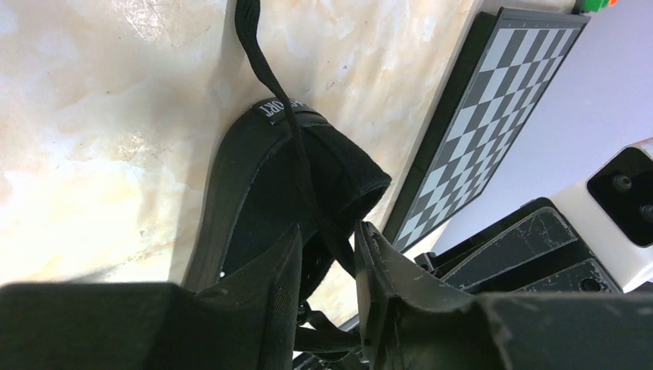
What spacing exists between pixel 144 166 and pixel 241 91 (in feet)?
0.178

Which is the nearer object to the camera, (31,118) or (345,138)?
(31,118)

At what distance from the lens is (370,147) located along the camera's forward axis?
0.272 metres

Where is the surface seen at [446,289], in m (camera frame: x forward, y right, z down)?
(0.081, 0.028, 0.025)

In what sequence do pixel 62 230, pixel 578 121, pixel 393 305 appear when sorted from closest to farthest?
pixel 393 305 < pixel 62 230 < pixel 578 121

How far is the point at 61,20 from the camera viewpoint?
98mm

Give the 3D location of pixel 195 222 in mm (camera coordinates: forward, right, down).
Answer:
(184, -76, 21)

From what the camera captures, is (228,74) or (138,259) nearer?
(228,74)

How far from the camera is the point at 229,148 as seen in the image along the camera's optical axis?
0.513 feet

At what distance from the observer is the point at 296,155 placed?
0.149 meters

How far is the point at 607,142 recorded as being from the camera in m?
0.541

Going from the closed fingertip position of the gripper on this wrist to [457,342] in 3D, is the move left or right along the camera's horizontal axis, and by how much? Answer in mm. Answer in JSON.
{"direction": "right", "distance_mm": 17}

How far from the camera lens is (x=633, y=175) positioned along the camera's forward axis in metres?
0.156

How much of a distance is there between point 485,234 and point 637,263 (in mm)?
69

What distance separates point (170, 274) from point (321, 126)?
126 millimetres

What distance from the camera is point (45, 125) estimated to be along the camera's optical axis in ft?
0.360

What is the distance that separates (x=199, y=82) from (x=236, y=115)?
0.084 ft

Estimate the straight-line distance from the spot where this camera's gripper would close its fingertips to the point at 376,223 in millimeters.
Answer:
246

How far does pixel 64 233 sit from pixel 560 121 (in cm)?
68.9

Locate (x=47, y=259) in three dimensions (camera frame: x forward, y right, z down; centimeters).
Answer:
(13.6, -11.8, 3.1)

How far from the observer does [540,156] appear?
1.989ft

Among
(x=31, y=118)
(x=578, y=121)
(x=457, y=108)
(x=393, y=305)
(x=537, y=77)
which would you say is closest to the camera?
(x=393, y=305)

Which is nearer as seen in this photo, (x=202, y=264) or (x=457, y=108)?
(x=202, y=264)

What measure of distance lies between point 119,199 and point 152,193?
0.013 m

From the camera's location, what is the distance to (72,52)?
10.3cm

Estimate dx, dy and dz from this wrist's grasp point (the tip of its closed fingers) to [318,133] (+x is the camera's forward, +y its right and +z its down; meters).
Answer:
(0.002, -0.006, -0.043)

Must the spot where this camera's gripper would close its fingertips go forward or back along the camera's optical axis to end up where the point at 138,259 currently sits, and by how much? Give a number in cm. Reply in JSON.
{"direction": "forward", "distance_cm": 2.1}
